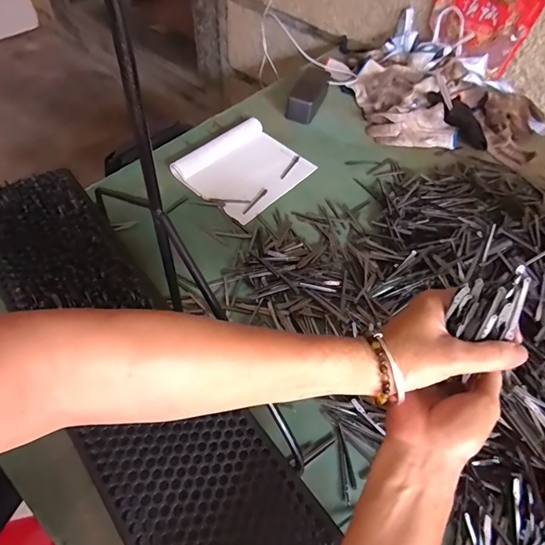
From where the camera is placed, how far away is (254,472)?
0.352 m

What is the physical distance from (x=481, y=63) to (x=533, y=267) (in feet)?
1.758

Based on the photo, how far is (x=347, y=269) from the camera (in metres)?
0.557

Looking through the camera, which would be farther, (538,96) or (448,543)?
(538,96)

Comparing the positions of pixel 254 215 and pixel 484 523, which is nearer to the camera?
pixel 484 523

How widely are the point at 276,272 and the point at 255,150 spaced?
10.86 inches

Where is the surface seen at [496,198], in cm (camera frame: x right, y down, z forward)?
(36.6, -12.0, 62.9)

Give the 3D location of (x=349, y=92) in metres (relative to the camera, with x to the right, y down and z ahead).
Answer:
(0.168, -0.393, 0.839)

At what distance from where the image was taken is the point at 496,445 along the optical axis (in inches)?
16.71

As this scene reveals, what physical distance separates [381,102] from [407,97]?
0.053 metres

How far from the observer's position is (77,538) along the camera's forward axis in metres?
0.362

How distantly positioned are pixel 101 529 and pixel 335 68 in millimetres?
898

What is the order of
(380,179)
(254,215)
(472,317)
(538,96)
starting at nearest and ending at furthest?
(472,317) < (254,215) < (380,179) < (538,96)

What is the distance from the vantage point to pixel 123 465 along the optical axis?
34.5cm

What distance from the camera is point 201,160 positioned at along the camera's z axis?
26.51 inches

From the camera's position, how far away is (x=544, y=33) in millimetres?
748

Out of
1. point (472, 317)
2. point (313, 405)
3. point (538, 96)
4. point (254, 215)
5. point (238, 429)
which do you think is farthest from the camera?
point (538, 96)

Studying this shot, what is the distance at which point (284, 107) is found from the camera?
2.589 ft

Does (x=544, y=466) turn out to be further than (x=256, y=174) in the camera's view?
No

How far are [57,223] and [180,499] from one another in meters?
0.347

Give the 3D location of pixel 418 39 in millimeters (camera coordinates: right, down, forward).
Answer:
(318, -508, 840)

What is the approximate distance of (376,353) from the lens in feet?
0.921

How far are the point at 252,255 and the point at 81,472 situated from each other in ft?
1.069
